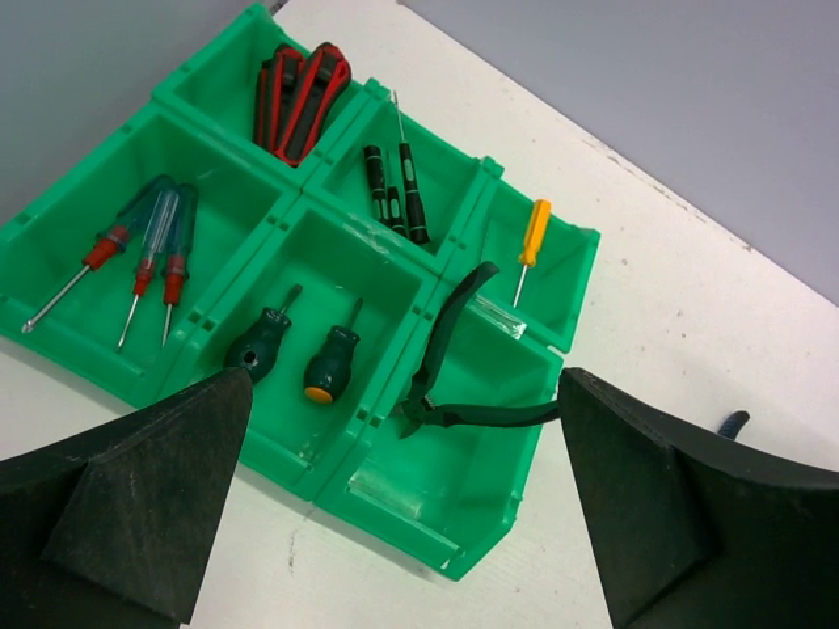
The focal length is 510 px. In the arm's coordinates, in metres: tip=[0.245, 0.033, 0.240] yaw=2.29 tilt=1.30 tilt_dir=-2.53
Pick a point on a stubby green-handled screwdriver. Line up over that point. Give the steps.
Stubby green-handled screwdriver: at (328, 374)
Where the gripper would land: (295, 462)
Gap right in the image ≈ 0.018 m
Gap up in the image ≈ 0.065 m
Image right, in the arm's axes = (cos(yaw), sin(yaw)) = (cos(2.29), sin(2.29)) = (-0.659, 0.752)
Image up, in the arm's axes = (-sin(yaw), cos(yaw)) = (-0.752, -0.659)
Move = gap right · image right + gap up · image up = 0.018 · (-0.659, 0.752) + 0.065 · (-0.752, -0.659) = (-0.061, -0.029) m
New position = tip + move = (0.245, 0.033) + (-0.061, -0.029) = (0.184, 0.004) m
Distance to move = √((-0.061)² + (-0.029)²) = 0.068 m
Lined up to begin with (within 0.02 m)? 0.068 ≥ 0.02, so no
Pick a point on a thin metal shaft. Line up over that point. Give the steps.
Thin metal shaft: at (30, 324)
Where the gripper would land: (295, 462)
Gap right in the image ≈ -0.161 m
Gap up in the image ≈ 0.068 m
Image right, in the arm's axes = (cos(yaw), sin(yaw)) = (cos(2.29), sin(2.29)) = (-0.659, 0.752)
Image up, in the arm's axes = (-sin(yaw), cos(yaw)) = (-0.752, -0.659)
Move = gap right · image right + gap up · image up = -0.161 · (-0.659, 0.752) + 0.068 · (-0.752, -0.659) = (0.055, -0.166) m
New position = tip + move = (0.245, 0.033) + (0.055, -0.166) = (0.300, -0.133) m
Distance to move = √(0.055² + (-0.166)²) = 0.175 m
Lined up to begin with (within 0.02 m)? 0.175 ≥ 0.02, so no
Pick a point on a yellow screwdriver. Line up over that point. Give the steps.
Yellow screwdriver: at (538, 226)
Where the gripper would land: (295, 462)
Gap right in the image ≈ 0.203 m
Gap up in the image ≈ 0.225 m
Image right, in the arm's axes = (cos(yaw), sin(yaw)) = (cos(2.29), sin(2.29)) = (-0.659, 0.752)
Image up, in the arm's axes = (-sin(yaw), cos(yaw)) = (-0.752, -0.659)
Move = gap right · image right + gap up · image up = 0.203 · (-0.659, 0.752) + 0.225 · (-0.752, -0.659) = (-0.303, 0.004) m
New position = tip + move = (0.245, 0.033) + (-0.303, 0.004) = (-0.058, 0.037) m
Distance to move = √((-0.303)² + 0.004²) = 0.303 m
Lined up to begin with (within 0.02 m)? 0.303 ≥ 0.02, so no
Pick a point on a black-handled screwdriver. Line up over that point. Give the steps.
Black-handled screwdriver: at (414, 222)
Where the gripper would land: (295, 462)
Gap right in the image ≈ 0.088 m
Gap up in the image ≈ 0.218 m
Image right, in the arm's axes = (cos(yaw), sin(yaw)) = (cos(2.29), sin(2.29)) = (-0.659, 0.752)
Image up, in the arm's axes = (-sin(yaw), cos(yaw)) = (-0.752, -0.659)
Move = gap right · image right + gap up · image up = 0.088 · (-0.659, 0.752) + 0.218 · (-0.752, -0.659) = (-0.222, -0.077) m
New position = tip + move = (0.245, 0.033) + (-0.222, -0.077) = (0.023, -0.044) m
Distance to move = √((-0.222)² + (-0.077)²) = 0.235 m
Lined up to begin with (within 0.02 m)? 0.235 ≥ 0.02, so no
